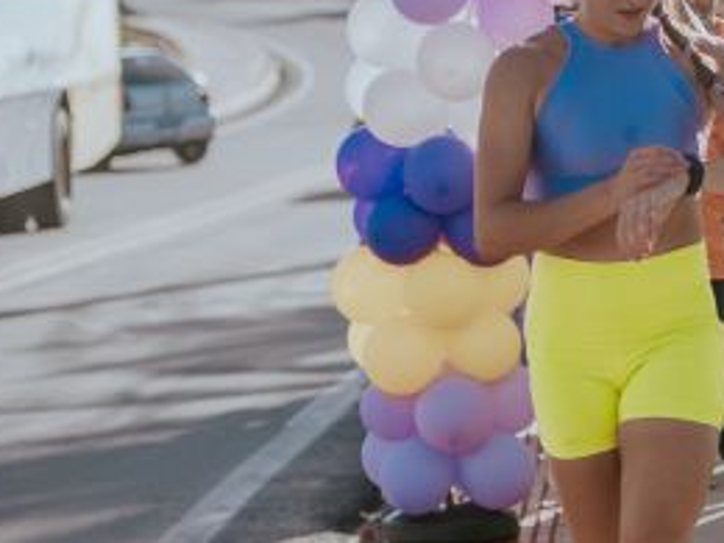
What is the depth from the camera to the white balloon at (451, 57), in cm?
1024.2
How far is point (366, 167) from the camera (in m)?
10.477
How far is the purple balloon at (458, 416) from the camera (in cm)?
1064.8
